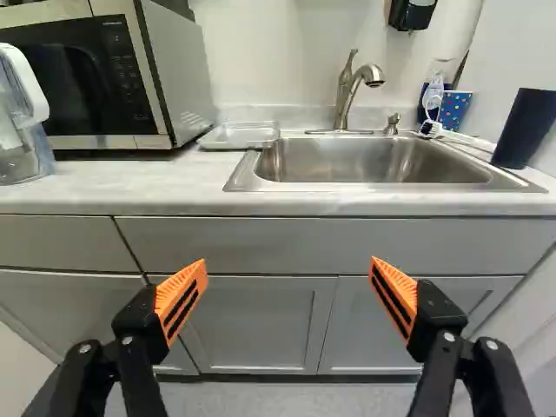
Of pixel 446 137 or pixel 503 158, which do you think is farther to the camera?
pixel 446 137

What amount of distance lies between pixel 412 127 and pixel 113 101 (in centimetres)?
99.6

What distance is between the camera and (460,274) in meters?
0.457

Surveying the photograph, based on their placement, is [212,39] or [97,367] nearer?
[97,367]

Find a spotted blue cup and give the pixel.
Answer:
(453,111)

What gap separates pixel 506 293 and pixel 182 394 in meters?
1.093

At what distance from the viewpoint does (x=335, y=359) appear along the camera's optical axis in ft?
2.110

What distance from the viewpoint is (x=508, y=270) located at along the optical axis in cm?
44.9

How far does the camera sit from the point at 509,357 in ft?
0.301

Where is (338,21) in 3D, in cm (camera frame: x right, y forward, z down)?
(18.0, 70.1, -67.2)

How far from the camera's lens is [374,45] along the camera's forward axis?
735 millimetres

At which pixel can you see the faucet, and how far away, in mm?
(345,98), 696 mm

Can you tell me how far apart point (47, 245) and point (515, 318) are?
1.139 meters

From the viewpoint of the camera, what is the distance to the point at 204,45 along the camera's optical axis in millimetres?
737

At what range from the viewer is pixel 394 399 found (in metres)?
0.782

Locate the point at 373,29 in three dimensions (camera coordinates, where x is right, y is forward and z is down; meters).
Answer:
(0.304, 0.711, -0.652)

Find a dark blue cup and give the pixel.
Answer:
(525, 129)

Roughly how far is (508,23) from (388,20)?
0.339m

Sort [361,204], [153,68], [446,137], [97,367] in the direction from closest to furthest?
[97,367]
[361,204]
[153,68]
[446,137]

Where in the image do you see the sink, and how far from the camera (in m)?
(347, 186), 0.408 m

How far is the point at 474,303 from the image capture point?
0.502 meters

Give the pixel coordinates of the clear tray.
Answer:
(241, 135)
